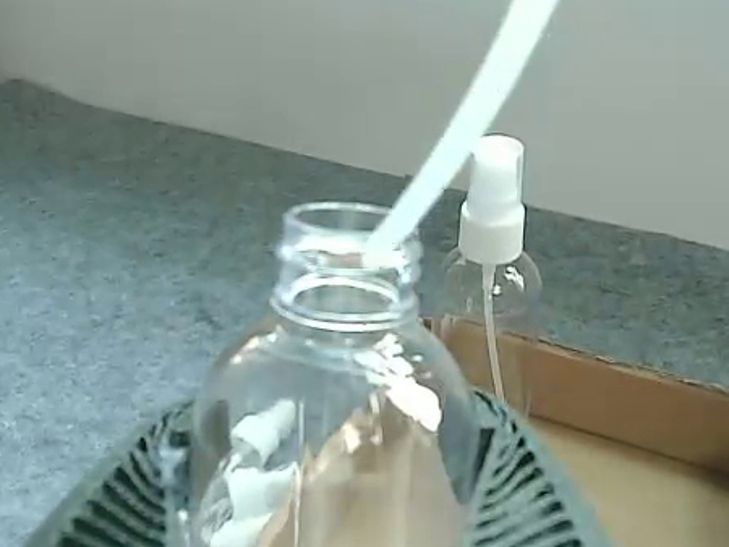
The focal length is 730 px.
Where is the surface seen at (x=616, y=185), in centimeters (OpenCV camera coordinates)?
(15.5, -5.5, 45.2)

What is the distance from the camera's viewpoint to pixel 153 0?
566 mm

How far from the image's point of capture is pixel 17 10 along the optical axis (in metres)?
0.653

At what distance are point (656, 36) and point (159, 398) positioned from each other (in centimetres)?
32.2

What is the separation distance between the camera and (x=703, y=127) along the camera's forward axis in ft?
1.343

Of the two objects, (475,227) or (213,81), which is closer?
(475,227)

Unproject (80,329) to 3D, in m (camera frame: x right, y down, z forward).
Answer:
(-0.156, 0.031, 0.400)

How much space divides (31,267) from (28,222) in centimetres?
5.8

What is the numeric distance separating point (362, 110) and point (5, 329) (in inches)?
10.69

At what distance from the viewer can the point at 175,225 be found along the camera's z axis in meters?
0.484

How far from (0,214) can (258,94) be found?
204 mm

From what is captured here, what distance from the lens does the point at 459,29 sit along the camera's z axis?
0.452 metres

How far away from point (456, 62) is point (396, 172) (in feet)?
0.320

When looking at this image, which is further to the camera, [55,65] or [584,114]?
[55,65]

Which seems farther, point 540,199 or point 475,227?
point 540,199

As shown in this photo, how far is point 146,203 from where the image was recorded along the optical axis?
51.1 centimetres

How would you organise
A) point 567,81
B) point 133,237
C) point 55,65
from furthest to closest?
point 55,65, point 133,237, point 567,81

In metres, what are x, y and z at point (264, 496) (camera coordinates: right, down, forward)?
(-0.014, 0.031, 0.102)

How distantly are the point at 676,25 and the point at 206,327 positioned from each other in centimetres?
29.8

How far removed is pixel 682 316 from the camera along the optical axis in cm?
38.9

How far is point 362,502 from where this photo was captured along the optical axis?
103mm

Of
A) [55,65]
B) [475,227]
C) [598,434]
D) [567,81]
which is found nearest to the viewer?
[475,227]

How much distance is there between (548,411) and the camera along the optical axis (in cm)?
32.8
